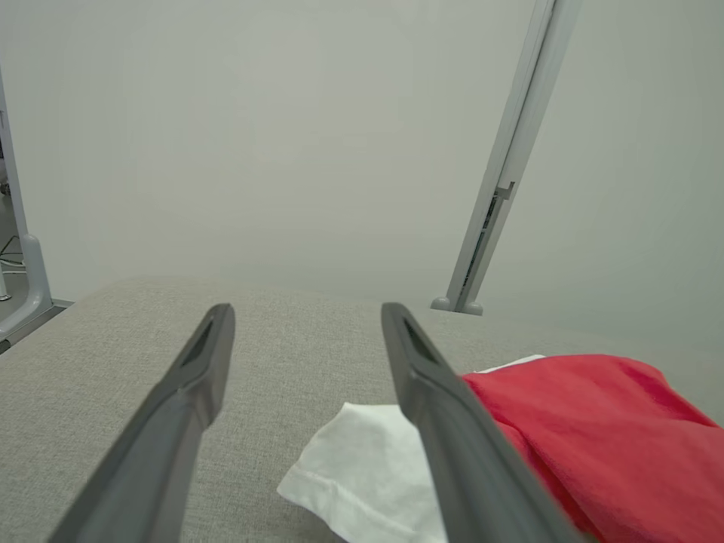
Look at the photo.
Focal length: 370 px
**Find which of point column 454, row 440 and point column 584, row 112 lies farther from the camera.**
Point column 584, row 112 sits farther back.

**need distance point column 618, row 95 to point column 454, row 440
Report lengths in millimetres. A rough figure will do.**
820 mm or so.

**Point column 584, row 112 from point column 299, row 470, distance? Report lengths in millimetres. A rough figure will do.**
Roughly 768 mm in a straight line.

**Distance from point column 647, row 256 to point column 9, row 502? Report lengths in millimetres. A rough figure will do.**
About 1002 mm.

